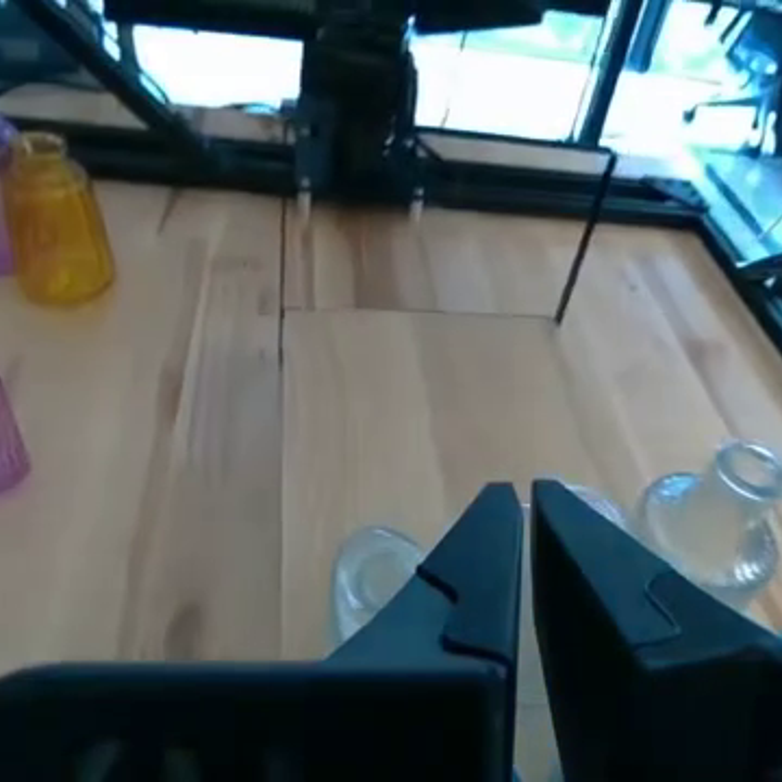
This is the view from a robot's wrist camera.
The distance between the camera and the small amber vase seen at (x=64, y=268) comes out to 49.9 cm.
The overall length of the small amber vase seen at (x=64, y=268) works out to 11.9 cm.
